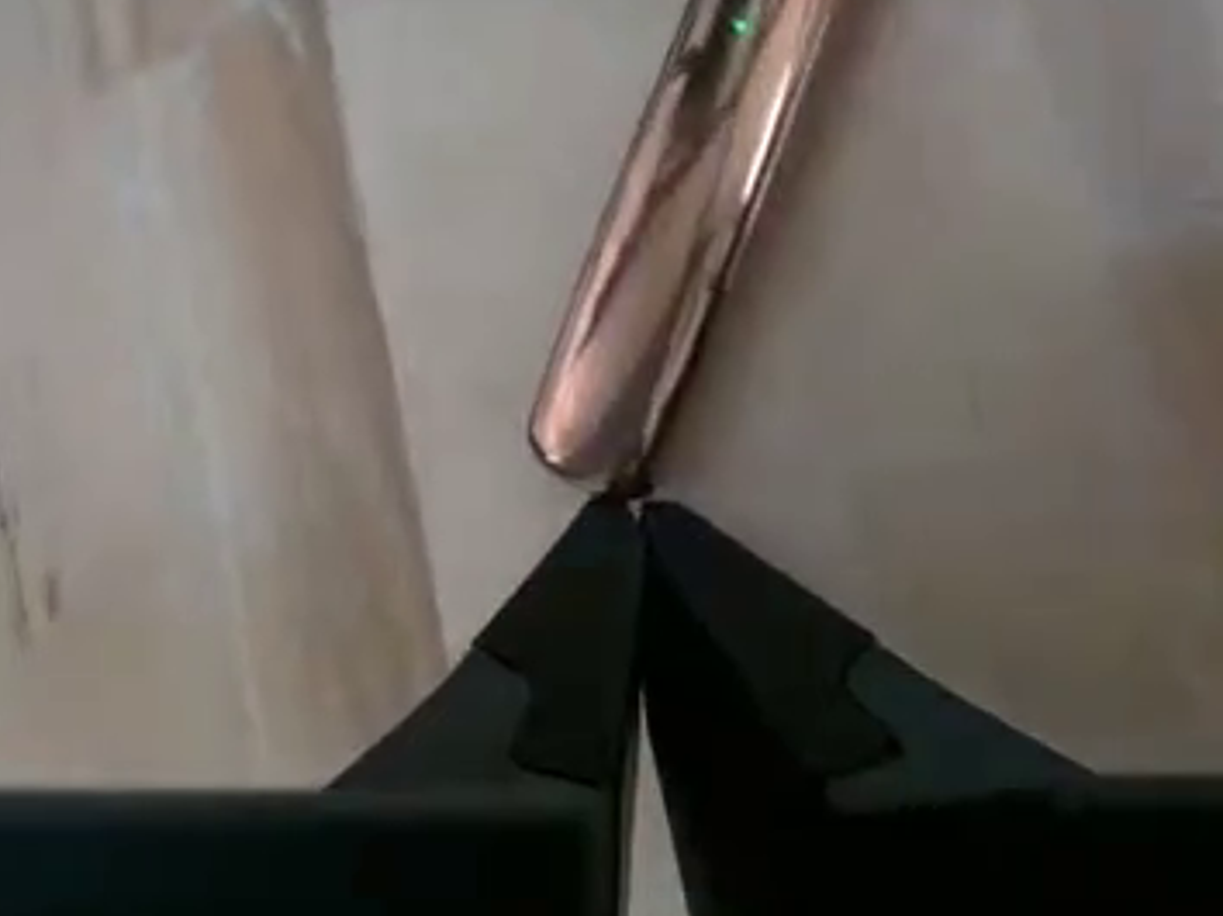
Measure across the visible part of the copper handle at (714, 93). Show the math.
Actual size: about 1.4 cm
Endpoints: (663, 73), (791, 125)
Size in the image = sqrt((791 - 663)^2 + (125 - 73)^2) = 138 px
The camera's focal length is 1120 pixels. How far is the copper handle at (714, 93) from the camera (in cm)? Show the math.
Distance from the camera = focal length * actual size / size in the image = 1120 * 1.4 / 138 = 11.4 cm
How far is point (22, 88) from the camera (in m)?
0.17
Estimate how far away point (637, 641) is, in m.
0.08
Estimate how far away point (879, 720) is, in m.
0.06
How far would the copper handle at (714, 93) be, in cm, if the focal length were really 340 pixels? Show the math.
Distance from the camera = focal length * actual size / size in the image = 340 * 1.4 / 138 = 3.4 cm
